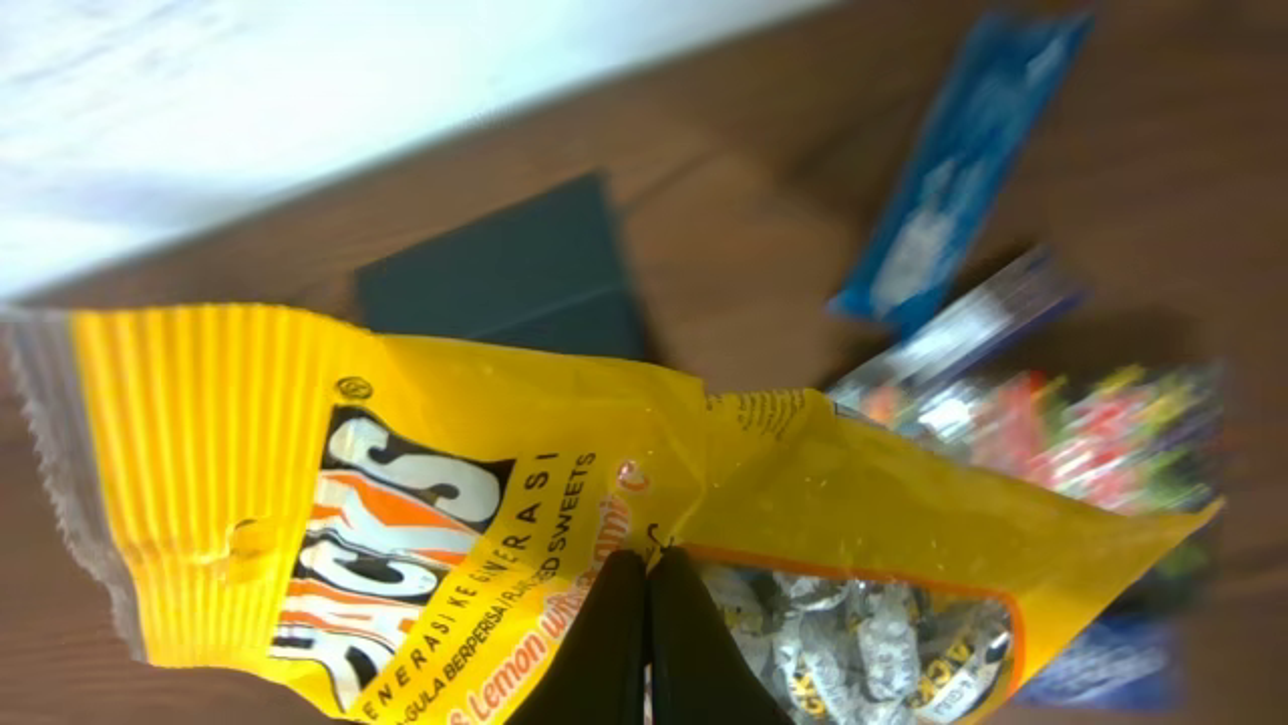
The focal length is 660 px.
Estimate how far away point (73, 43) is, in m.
0.348
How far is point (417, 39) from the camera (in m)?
0.391
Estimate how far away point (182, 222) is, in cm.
52.9
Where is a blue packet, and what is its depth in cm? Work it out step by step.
Position in the image: (1017, 53)
Edge pixels: (920, 140), (998, 182)
Apparent size = sqrt((998 - 920)^2 + (182 - 140)^2) = 89 px
Physical size ≈ 4.3 cm
Depth = focal length * physical size / apparent size = 660 * 4.3 / 89 = 31.9 cm
